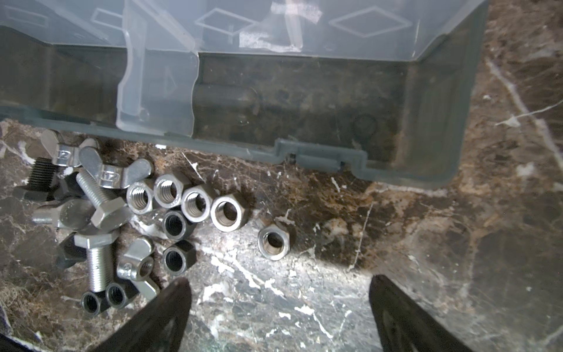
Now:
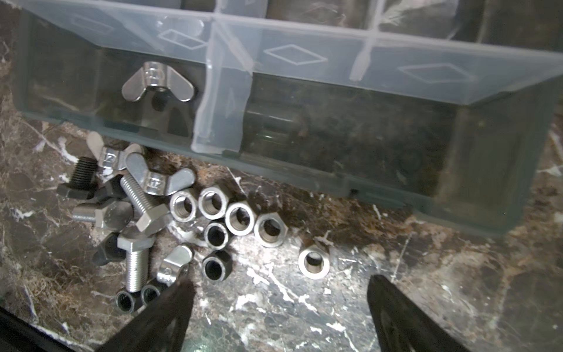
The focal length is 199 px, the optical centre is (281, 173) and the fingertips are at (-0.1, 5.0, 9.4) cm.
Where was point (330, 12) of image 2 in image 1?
out of view
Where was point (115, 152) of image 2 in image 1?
[69, 148]
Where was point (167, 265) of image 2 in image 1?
[127, 260]
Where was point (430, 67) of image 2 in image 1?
[358, 15]
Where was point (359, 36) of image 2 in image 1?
out of view
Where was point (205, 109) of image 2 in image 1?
[128, 83]
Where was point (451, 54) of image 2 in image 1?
out of view
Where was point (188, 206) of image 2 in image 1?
[146, 197]
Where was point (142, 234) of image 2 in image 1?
[100, 230]
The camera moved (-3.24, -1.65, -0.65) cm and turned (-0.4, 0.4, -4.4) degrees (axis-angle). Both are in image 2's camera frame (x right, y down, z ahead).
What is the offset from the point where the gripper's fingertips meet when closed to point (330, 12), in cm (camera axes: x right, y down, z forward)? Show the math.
Same point in image 1: out of view, so can't triangulate
Depth by eye ~ 13.9 cm
Right of the camera ~ 3.5 cm
Down from the camera ~ -10.6 cm
From the fingertips = (right, down, depth) - fingertips = (3.5, -10.6, 13.9) - (-0.1, 5.0, 9.4) = (3.6, -15.6, 4.5) cm
Would closing now pinch that exact spot? no
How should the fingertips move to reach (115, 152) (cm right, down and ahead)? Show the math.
Same point in image 1: (69, 148)
Lens distortion: small
Corrected for the turn = (69, 148) rotated by (0.4, -0.4, 4.4) degrees = (68, 130)
Shift in x = 68 - 115 = -47 px
Pixels from centre = 68 - 281 = -213 px
Depth = (focal length * move right - pixels from centre * move ahead) / shift = (199 * (-3.24) - (-213) * (-0.65)) / (-47) = (-644.76 - 138.45) / (-47) = -783.21 / (-47) = 16.7 cm
Right of the camera ~ -14.1 cm
Down from the camera ~ -1.7 cm
From the fingertips = (right, down, depth) - fingertips = (-14.1, -1.7, 16.7) - (-0.1, 5.0, 9.4) = (-14.0, -6.7, 7.3) cm
Would closing now pinch that exact spot? no
